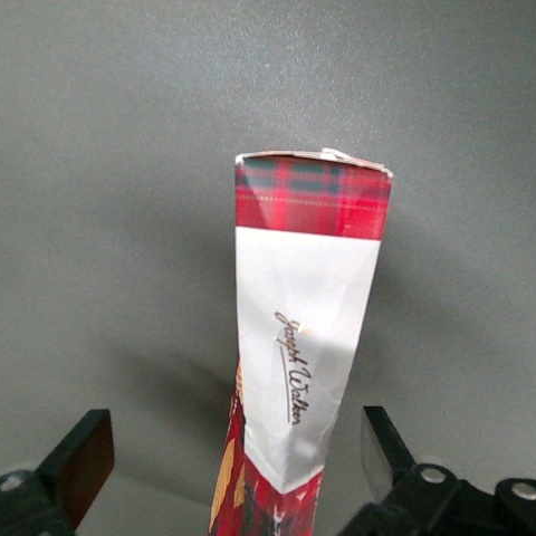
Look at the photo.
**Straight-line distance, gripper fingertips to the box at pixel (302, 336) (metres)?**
I'd put it at 0.058 metres.

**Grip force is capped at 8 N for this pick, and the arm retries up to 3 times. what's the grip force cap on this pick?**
8 N

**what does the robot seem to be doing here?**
It looks like the open gripper is lining up to pick up the item between its jaws.

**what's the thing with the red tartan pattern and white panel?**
It's a cardboard box with Joseph Walker branding.

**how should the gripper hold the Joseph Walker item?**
Grip lightly by the sides, don't crush it.

